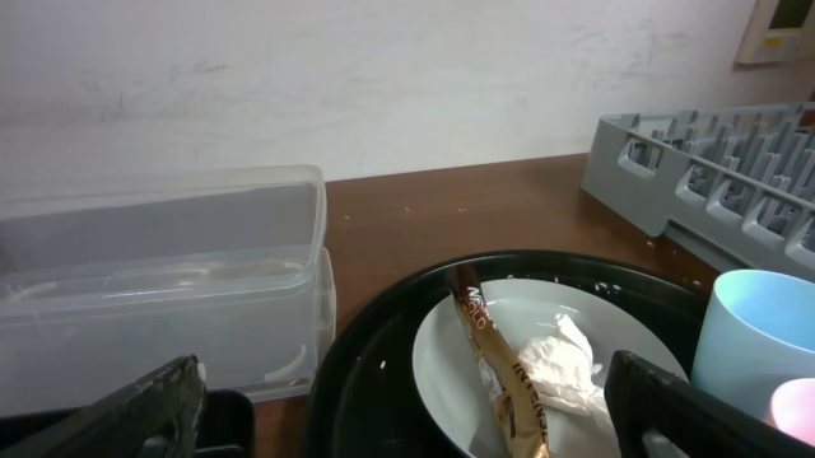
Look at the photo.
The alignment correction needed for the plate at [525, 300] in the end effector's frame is 105 millimetres right and 147 millimetres down.
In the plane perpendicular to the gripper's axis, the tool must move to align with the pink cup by 179 millimetres right and 88 millimetres down.
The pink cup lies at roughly 190 millimetres from the camera.
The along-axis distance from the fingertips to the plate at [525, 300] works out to 233 millimetres.
